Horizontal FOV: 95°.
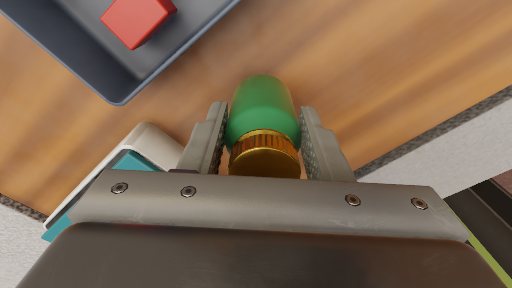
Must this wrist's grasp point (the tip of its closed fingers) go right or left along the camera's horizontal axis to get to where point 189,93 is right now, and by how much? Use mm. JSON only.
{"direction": "left", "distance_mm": 65}

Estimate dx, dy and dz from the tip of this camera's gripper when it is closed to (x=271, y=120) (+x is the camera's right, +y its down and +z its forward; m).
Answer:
(0.004, 0.006, -0.034)

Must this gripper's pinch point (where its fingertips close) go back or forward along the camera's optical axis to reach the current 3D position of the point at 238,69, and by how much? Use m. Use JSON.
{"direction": "forward", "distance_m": 0.037}

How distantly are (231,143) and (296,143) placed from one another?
0.125 ft

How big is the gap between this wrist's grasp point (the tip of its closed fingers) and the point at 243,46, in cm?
6.7

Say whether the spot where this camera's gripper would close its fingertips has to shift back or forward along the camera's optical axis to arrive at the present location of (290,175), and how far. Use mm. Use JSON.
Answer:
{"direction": "back", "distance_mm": 45}

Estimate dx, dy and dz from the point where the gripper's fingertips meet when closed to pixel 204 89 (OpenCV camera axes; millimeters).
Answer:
(-51, -30, 47)

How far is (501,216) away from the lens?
50.0cm

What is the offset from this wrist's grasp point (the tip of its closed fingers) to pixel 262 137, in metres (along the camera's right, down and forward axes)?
(-0.002, 0.016, -0.048)

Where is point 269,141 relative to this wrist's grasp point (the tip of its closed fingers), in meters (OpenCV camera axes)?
(0.002, 0.018, -0.050)

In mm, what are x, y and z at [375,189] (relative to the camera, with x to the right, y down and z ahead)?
(39, 15, 77)

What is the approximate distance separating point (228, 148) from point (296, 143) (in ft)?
0.13

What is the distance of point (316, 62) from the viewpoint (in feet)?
0.64

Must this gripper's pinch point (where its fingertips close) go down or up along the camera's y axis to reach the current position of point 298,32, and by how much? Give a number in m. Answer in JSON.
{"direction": "up", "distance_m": 0.068}

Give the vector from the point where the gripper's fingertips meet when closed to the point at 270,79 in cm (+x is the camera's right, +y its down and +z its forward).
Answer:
(0.6, -2.8, 0.7)

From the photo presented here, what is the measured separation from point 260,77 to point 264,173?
0.08 meters

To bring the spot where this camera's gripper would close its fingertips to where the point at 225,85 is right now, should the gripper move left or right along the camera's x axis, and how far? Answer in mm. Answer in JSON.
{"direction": "left", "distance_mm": 32}

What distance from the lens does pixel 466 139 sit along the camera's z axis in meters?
0.24

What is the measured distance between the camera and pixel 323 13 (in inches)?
6.91

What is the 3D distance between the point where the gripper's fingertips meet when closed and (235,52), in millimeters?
66
